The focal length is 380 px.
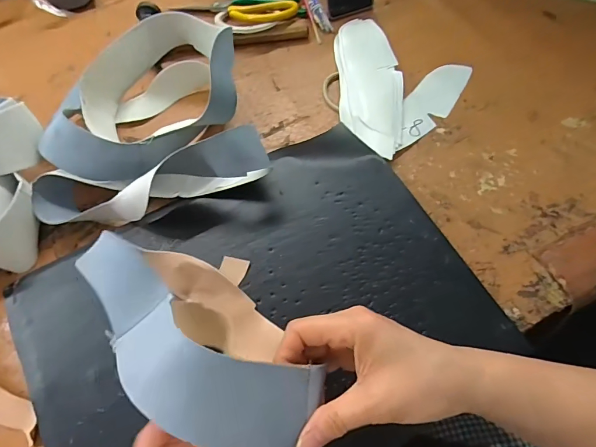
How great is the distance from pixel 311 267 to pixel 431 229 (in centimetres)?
13.5

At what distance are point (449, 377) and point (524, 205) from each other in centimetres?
28.2

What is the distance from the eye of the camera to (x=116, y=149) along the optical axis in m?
0.38

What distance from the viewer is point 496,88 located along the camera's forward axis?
1.624 ft

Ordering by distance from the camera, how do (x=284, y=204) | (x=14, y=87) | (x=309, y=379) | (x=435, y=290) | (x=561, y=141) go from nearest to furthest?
(x=309, y=379) < (x=435, y=290) < (x=284, y=204) < (x=561, y=141) < (x=14, y=87)

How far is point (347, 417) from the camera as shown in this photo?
23.7 centimetres

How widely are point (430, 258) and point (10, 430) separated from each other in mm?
424

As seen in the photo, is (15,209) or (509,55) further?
(509,55)

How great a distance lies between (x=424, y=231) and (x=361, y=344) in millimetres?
193

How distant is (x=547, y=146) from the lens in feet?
1.53

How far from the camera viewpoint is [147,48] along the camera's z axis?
18.88 inches

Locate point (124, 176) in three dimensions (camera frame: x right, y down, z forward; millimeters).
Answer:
(-186, -50, 407)

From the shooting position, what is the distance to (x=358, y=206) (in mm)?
412

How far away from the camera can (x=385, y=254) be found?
1.274 feet

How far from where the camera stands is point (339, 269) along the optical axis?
0.38 metres

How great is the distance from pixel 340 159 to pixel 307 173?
43mm

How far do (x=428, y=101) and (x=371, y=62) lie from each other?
0.09 m

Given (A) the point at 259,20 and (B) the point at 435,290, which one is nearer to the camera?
(B) the point at 435,290

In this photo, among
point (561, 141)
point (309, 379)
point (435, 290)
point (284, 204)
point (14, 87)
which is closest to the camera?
point (309, 379)

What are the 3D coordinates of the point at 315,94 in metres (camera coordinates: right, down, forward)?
(0.024, -0.172, 0.507)

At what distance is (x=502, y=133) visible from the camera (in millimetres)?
468

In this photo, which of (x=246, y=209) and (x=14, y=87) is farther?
(x=14, y=87)

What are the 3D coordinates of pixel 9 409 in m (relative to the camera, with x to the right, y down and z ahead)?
(-0.263, 0.170, 0.345)
